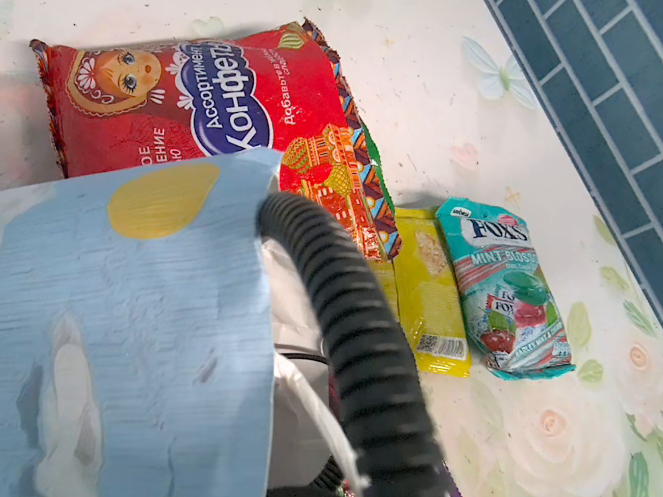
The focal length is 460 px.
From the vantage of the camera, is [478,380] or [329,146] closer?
[329,146]

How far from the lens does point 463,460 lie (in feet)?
1.36

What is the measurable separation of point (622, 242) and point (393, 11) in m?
0.39

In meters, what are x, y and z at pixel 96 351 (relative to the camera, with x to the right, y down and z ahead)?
(-0.055, 0.022, 0.097)

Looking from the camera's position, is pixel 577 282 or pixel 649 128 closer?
pixel 577 282

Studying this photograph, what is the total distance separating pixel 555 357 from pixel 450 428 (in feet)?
0.37

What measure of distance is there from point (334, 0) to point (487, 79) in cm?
20.6

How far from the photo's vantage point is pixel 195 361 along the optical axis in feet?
0.31

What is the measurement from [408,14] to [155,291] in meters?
0.57

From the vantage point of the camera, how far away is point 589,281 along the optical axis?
0.58 metres

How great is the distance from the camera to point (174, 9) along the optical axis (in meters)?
0.43

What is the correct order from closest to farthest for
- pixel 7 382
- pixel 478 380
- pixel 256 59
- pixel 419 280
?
pixel 7 382, pixel 256 59, pixel 419 280, pixel 478 380

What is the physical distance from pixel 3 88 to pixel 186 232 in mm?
330

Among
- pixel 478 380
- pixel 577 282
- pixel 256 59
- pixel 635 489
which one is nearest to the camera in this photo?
pixel 256 59

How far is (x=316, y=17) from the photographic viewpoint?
1.701ft

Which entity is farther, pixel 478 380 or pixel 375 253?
pixel 478 380

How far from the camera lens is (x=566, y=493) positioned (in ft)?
1.51

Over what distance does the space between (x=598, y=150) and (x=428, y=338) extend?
400mm

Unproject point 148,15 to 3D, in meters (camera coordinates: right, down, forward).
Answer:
(-0.171, -0.201, 0.416)

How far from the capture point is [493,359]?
419 millimetres

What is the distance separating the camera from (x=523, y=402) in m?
0.47

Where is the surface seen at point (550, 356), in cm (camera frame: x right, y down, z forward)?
(18.3, 9.1, 45.3)

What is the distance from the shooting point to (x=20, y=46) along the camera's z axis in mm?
345
